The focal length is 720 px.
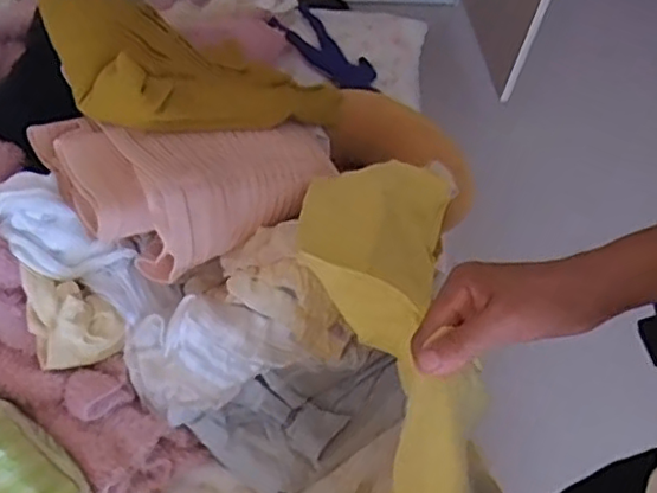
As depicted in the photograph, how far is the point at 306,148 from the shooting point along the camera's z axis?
0.79m

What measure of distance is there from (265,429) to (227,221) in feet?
0.72

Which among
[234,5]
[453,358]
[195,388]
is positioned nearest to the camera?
[453,358]

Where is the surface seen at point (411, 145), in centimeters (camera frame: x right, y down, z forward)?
(9.6, -11.8, 84.0)

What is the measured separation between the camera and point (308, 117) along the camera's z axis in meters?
0.83

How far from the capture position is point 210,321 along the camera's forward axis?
0.68m

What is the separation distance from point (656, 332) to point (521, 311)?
0.11 m

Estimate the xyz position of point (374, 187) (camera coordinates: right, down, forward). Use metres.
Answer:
(0.044, -0.055, 0.681)

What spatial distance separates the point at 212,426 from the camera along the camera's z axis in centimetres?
72.5

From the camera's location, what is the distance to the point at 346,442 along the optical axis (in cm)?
74.0

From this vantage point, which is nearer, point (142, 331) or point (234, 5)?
point (142, 331)

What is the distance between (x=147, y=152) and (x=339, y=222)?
201 millimetres

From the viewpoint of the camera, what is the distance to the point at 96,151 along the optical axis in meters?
0.69

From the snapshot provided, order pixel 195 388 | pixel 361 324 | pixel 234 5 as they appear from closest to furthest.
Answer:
pixel 361 324, pixel 195 388, pixel 234 5

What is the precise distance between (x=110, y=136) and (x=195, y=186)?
0.363ft

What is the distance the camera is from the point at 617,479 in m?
0.55

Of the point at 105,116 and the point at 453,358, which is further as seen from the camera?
the point at 105,116

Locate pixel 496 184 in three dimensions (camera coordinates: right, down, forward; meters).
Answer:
(0.490, -0.181, 2.110)

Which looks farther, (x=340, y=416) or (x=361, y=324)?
(x=340, y=416)

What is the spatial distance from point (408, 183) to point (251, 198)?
0.512 feet

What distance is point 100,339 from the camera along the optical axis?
67.5cm

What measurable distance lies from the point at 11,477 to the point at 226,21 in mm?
647

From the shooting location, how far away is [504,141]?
198.8cm
